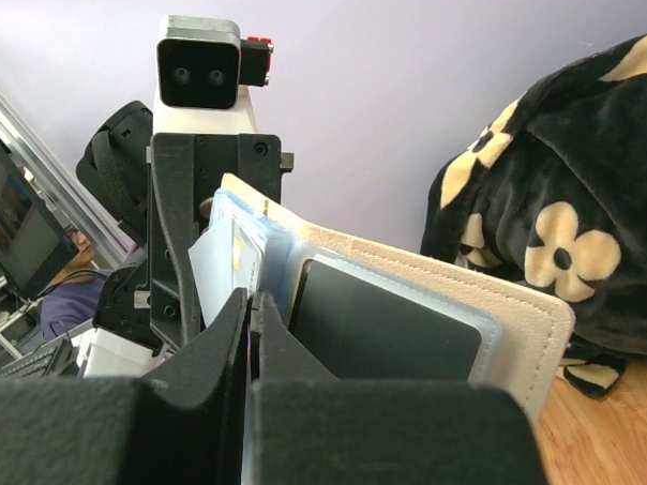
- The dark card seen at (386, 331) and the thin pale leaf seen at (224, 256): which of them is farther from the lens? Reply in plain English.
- When the dark card seen at (386, 331) and the thin pale leaf seen at (224, 256) are compared by camera distance, the farther is the thin pale leaf.
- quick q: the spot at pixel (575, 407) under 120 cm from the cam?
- Yes.
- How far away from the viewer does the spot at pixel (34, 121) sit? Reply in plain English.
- From the lens, the spot at pixel (34, 121) is about 0.629 m away.
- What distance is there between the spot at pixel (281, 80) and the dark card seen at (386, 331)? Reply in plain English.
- The spot at pixel (281, 80) and the dark card seen at (386, 331) are 0.529 m apart.
